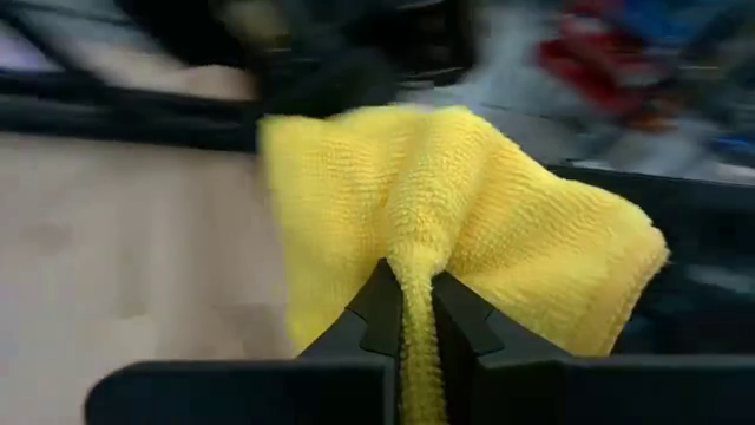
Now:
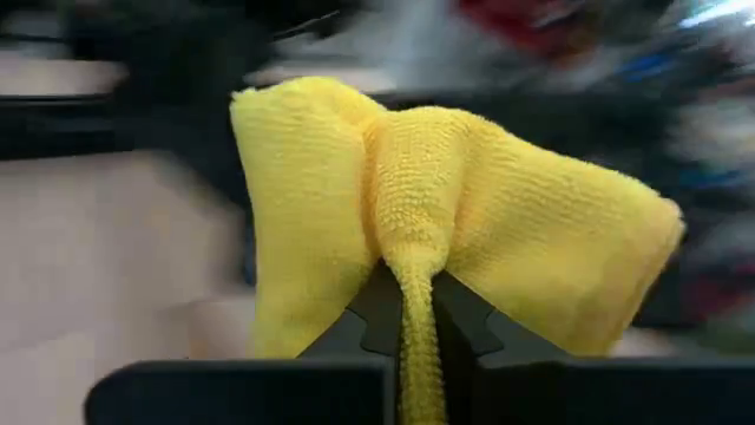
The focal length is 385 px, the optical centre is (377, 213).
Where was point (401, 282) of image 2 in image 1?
on the gripper
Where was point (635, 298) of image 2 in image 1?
moved
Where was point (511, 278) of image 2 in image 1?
moved
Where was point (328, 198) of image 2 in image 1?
moved
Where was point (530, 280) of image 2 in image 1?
moved
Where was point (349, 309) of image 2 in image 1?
on the gripper
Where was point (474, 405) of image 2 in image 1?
on the gripper
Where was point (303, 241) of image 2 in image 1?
moved
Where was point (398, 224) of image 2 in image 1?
moved
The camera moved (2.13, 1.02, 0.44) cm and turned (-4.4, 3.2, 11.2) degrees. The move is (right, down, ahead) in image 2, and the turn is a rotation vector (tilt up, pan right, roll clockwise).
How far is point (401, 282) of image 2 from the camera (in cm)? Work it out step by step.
In image 1: it moves with the camera, so can't triangulate
Estimated depth ≈ 8.6 cm
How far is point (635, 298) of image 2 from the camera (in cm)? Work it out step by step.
In image 1: it moved, so can't triangulate
Estimated depth ≈ 10.1 cm
